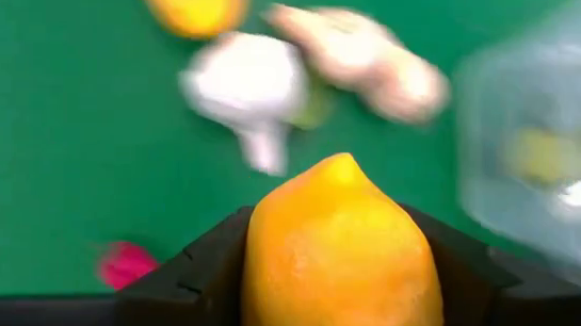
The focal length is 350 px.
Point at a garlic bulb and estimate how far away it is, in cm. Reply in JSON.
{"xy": [243, 80], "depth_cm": 17.6}
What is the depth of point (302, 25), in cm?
20.4
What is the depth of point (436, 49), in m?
0.262
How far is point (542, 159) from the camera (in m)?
0.241
